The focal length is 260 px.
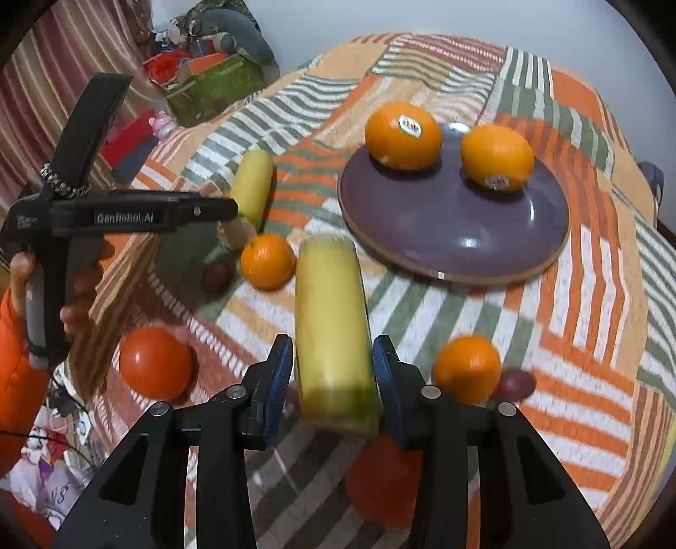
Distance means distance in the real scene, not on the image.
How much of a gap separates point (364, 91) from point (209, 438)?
42.0 centimetres

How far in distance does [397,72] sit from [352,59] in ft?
0.329

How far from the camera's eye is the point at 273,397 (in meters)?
0.080

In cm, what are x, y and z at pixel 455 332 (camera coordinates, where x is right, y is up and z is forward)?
(7.0, -2.9, 13.3)

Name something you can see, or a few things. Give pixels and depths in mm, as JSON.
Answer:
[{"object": "green box", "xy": [216, 91], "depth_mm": 1021}, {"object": "purple plate", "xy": [456, 237], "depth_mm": 165}]

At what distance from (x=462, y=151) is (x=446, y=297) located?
0.124 meters

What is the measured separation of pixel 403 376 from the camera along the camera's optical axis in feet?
0.283

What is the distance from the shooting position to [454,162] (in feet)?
0.670

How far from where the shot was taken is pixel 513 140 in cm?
14.3

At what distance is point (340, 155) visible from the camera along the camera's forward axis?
0.805ft

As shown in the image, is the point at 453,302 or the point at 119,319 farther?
the point at 119,319

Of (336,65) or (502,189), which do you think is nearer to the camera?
(502,189)

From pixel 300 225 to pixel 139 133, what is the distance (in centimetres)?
96.4

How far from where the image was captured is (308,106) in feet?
1.103

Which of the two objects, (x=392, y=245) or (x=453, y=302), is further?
(x=392, y=245)

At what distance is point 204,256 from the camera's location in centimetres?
20.9

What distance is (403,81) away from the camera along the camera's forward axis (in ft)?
0.974

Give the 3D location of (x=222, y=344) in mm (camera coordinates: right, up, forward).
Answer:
(-70, -42, 156)
